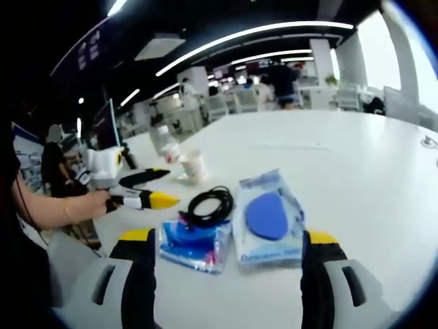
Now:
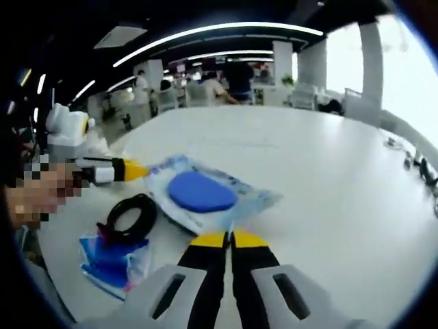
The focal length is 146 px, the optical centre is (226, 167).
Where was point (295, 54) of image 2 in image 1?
[333, 51]
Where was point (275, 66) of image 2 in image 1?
[316, 65]
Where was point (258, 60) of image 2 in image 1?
[299, 60]
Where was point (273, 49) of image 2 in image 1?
[311, 47]
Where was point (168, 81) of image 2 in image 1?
[214, 87]
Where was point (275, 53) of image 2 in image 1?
[314, 51]
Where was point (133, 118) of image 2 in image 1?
[184, 123]
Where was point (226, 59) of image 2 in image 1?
[269, 62]
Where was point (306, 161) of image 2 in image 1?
[350, 161]
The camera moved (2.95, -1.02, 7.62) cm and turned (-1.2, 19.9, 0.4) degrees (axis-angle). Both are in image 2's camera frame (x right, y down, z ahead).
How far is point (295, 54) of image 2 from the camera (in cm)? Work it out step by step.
Same point in image 1: (333, 51)
Lens distortion: too large to triangulate
Depth ≈ 399.1 cm
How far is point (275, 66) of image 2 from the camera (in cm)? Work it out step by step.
Same point in image 1: (316, 65)
Lens distortion: too large to triangulate
Depth ≈ 414.0 cm
